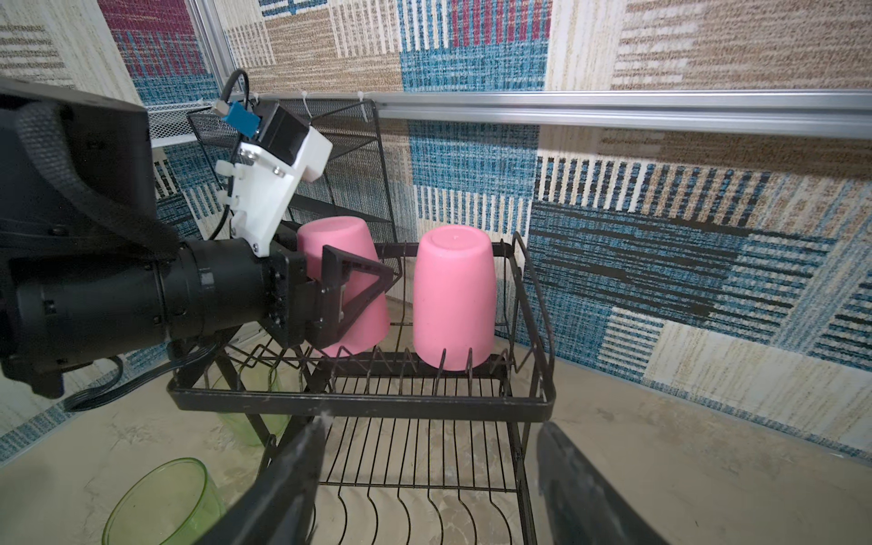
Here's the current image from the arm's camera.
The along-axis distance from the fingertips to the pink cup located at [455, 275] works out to 0.146 m.
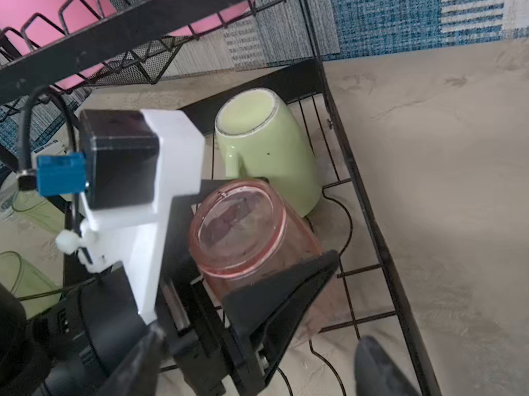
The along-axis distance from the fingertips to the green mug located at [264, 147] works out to 0.197 m.
